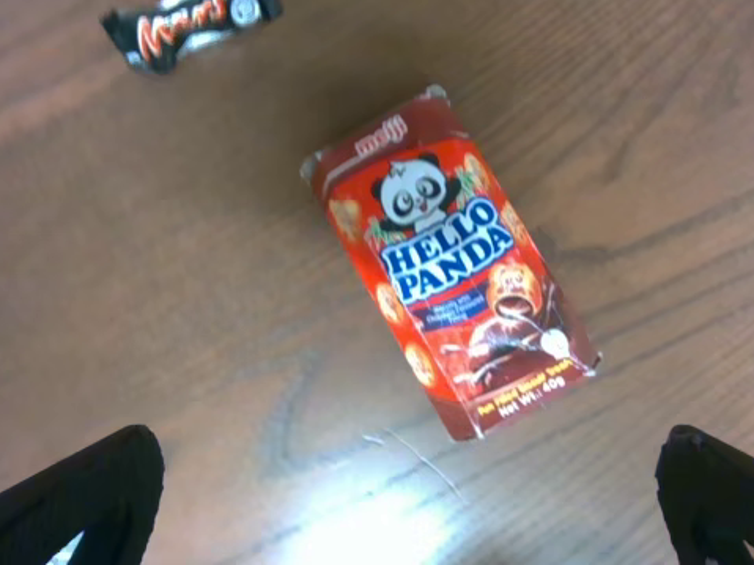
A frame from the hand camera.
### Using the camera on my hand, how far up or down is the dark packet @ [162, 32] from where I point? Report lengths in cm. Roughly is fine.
up by 8

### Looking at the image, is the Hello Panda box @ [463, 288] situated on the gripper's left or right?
right

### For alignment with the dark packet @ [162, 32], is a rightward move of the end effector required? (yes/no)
No.

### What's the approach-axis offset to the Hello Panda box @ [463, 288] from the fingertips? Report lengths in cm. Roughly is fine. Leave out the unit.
12

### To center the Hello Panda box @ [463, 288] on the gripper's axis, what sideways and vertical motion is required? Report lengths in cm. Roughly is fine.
right by 2, down by 2

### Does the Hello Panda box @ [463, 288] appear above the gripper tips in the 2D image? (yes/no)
Yes.

